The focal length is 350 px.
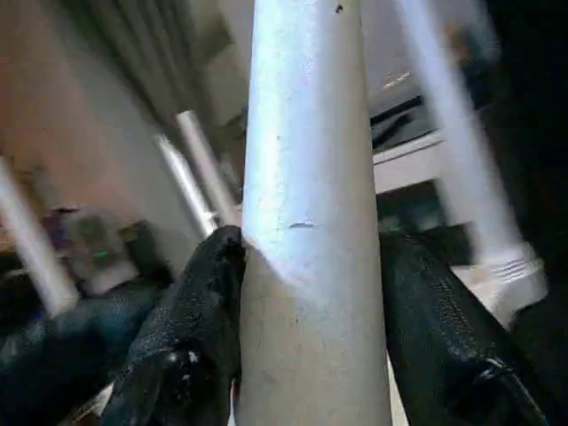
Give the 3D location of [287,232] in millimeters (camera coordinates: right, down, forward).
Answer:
(1, 4, 88)

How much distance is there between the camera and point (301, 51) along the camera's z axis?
0.107 m

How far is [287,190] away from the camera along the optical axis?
0.303 feet

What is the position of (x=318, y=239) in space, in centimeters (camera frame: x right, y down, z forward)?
(0.8, 0.5, 8.7)

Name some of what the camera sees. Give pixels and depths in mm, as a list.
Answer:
- loose white leg [305,178]: 93 mm

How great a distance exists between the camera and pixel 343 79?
0.105 metres

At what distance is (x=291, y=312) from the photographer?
81mm

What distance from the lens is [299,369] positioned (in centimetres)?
7.7

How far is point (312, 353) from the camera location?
7.8 cm

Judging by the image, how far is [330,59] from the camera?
0.106 metres

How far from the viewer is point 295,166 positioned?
0.095 metres
